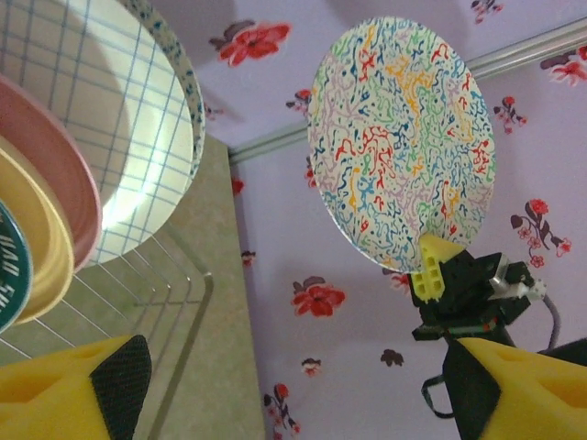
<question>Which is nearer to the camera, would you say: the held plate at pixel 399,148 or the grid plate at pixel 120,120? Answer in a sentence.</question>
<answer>Of the held plate at pixel 399,148 and the grid plate at pixel 120,120, the camera is closer to the grid plate.</answer>
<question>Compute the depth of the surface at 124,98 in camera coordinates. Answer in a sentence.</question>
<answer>In this image, the depth of the surface at 124,98 is roughly 28.7 cm.</answer>
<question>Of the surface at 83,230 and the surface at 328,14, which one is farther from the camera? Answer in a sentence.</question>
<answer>Checking the surface at 328,14 against the surface at 83,230, the farther from the camera turns out to be the surface at 328,14.</answer>
